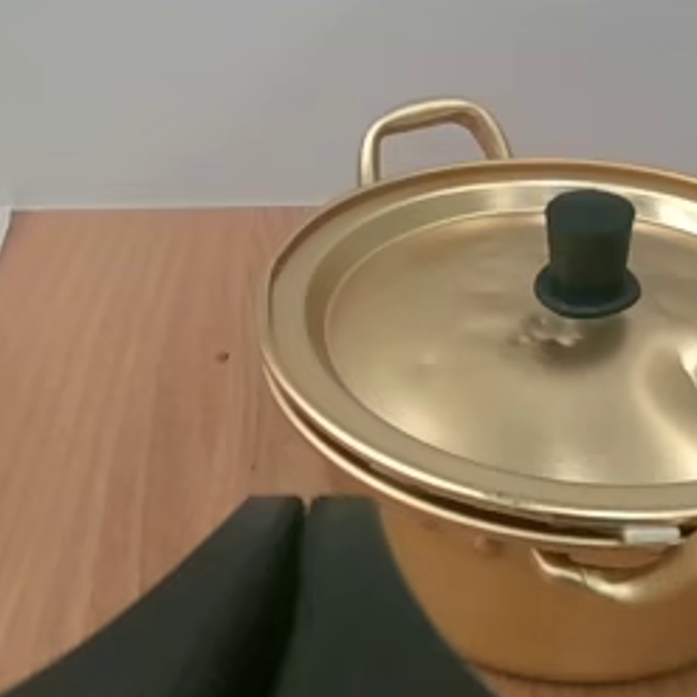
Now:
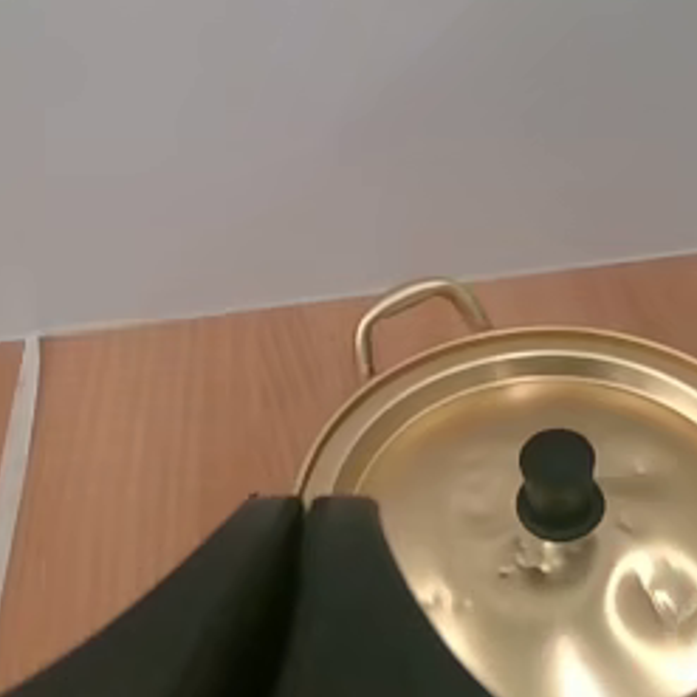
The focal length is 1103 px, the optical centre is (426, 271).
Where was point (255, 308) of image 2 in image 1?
[252, 206]
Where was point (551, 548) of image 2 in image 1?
[573, 324]
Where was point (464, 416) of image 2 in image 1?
[478, 230]
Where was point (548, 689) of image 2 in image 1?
[556, 447]
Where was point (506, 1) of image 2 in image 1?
out of view
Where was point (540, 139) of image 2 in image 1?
[579, 35]
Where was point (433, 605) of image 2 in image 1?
[425, 367]
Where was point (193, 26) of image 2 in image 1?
out of view
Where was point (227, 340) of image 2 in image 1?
[217, 229]
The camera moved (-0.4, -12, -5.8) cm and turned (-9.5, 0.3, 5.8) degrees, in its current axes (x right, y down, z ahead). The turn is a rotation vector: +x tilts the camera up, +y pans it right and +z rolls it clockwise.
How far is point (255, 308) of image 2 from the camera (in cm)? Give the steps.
In image 1: (252, 206)
Lens distortion: small
Without the rotation = (252, 206) rotated by (9.5, -0.3, -5.8) degrees = (227, 38)
Parallax in y = 38 − 308 = -270 px
Pixels from centre = 38 − 271 = -233 px
Depth = (focal length × move down − pixels from centre × move ahead) ÷ parallax = (1103 × (-12) − (-233) × (-5.8)) ÷ (-270) = (-13236 − 1351.4) ÷ (-270) = -14587.4 ÷ (-270) = 54.0 cm
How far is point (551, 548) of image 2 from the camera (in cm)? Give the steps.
In image 1: (573, 324)
Lens distortion: small
Without the rotation = (573, 324) rotated by (9.5, -0.3, -5.8) degrees = (563, 126)
Parallax in y = 126 − 548 = -422 px
Pixels from centre = 126 − 271 = -145 px
Depth = (focal length × move down − pixels from centre × move ahead) ÷ parallax = (1103 × (-12) − (-145) × (-5.8)) ÷ (-422) = (-13236 − 841) ÷ (-422) = -14077 ÷ (-422) = 33.4 cm
